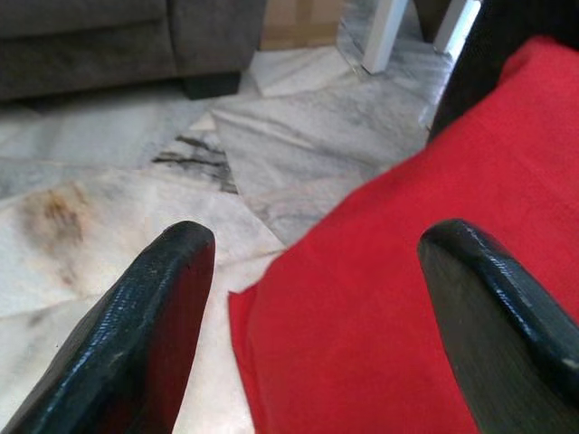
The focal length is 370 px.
distance camera point column 14, row 133
Report lengths in millimeters. Use a full sentence.
Answer: The camera's distance to point column 14, row 133 comes out to 793 mm.
Checking: how far is point column 194, row 313 from my camera right now? Report lengths in millimeters. Use a full sentence.
Answer: Point column 194, row 313 has a depth from the camera of 85 mm.
Depth to point column 317, row 256, please. Report lengths in millimeters. Use a full sentence.
Answer: The camera sees point column 317, row 256 at a depth of 421 mm.
Along the viewing direction, how far away is point column 182, row 104? Report lengths in millimeters. Use a full sentence.
Answer: The camera sees point column 182, row 104 at a depth of 867 mm.
Distance, point column 194, row 313 to point column 205, row 86? Report lengths in millimeters. Use a full sentence.
Answer: The 3D distance between point column 194, row 313 and point column 205, row 86 comes to 852 mm.
Estimate the distance between the camera and point column 128, row 79. Report lengths in millimeters. Use a full sentence.
Answer: Point column 128, row 79 is at a depth of 776 mm.
How far does point column 205, row 86 lie from the point of view of this shot? Report lengths in millimeters. Use a full sentence.
Answer: Point column 205, row 86 has a depth from the camera of 853 mm.
